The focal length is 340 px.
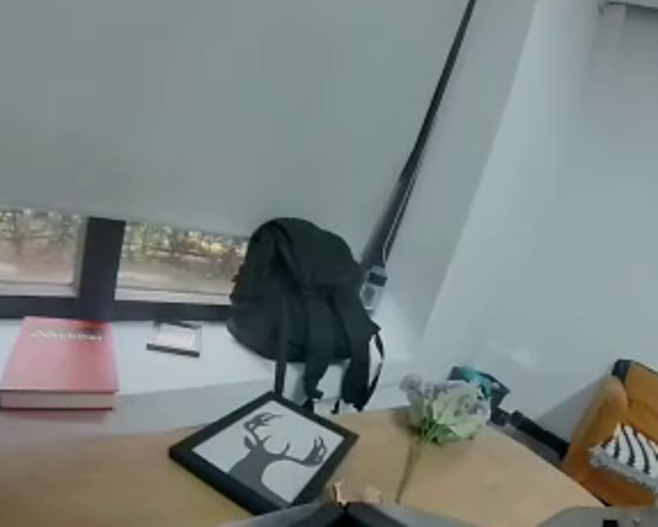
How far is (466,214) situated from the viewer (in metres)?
1.097

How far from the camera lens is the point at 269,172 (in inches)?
32.86

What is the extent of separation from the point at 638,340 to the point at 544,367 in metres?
0.524

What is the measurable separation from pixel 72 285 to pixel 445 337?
1.213 metres

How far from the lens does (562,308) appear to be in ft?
5.393

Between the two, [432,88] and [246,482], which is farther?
[432,88]

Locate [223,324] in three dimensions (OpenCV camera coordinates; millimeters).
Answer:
(-280, 154, 884)

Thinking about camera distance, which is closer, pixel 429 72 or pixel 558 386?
pixel 429 72

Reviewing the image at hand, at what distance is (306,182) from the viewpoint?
926 mm

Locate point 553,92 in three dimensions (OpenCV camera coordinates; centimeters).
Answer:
(94.9, -78.5, 132.0)

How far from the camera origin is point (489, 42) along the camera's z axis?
3.646 ft

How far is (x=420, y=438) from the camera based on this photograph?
1.601 feet

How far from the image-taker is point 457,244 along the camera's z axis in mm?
1103

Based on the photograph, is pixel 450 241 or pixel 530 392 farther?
pixel 530 392

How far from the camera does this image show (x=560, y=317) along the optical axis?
1.646m

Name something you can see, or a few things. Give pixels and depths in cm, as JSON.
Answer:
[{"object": "black backpack", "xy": [299, 310], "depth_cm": 77.6}, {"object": "red book", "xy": [63, 367], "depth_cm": 43.4}]

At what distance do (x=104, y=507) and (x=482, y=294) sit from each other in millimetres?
1478

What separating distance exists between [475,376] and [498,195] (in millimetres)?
796
